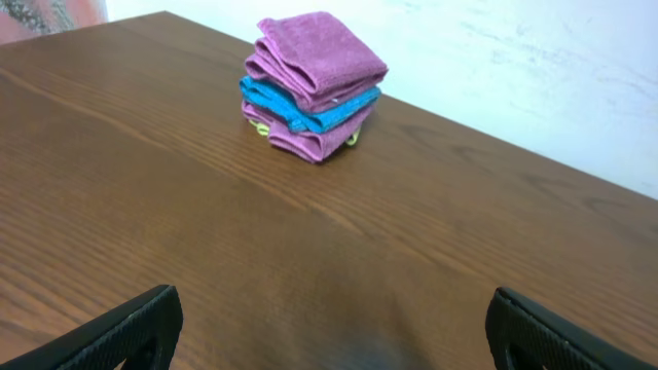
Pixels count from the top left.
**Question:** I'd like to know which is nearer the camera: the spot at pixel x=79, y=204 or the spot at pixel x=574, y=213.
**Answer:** The spot at pixel x=79, y=204

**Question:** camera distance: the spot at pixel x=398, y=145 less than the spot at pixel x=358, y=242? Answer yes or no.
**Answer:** No

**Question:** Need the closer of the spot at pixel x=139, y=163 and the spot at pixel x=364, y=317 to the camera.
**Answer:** The spot at pixel x=364, y=317

